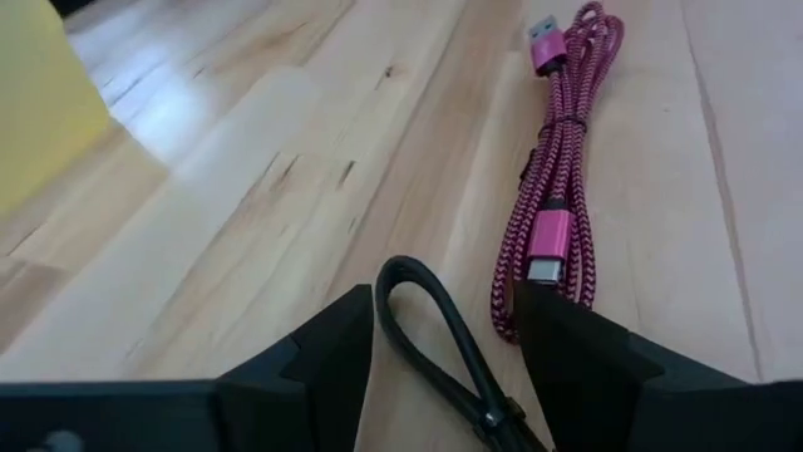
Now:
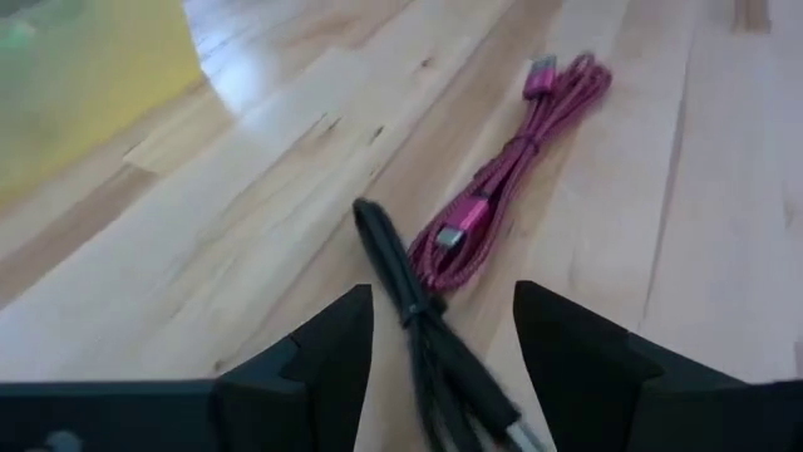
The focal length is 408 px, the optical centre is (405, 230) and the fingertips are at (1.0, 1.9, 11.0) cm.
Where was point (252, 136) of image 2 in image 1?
[191, 192]
